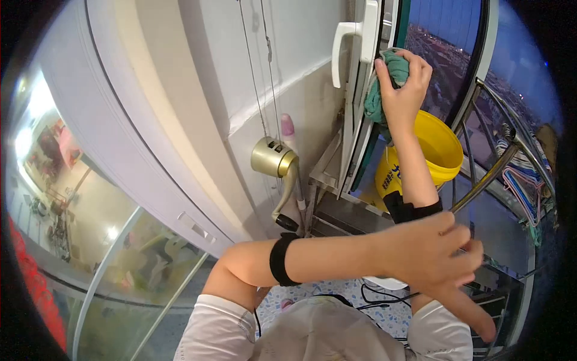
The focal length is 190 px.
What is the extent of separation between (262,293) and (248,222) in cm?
106.8

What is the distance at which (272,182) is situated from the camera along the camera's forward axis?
528 millimetres

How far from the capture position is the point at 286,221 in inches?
16.13

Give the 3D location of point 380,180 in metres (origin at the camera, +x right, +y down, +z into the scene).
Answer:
(0.321, 0.004, 0.589)

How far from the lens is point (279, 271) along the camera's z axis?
0.216 meters

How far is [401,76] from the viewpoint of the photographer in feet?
0.628

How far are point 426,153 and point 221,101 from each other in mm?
595

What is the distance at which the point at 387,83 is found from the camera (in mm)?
218

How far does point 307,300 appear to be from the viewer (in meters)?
0.478

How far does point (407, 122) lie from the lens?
22.1 centimetres

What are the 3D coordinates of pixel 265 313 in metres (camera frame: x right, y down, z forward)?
(-0.176, 1.025, 1.146)

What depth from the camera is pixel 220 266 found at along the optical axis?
9.21 inches

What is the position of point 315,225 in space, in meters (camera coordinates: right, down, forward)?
(0.185, 0.308, 1.208)

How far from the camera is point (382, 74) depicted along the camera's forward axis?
8.63 inches
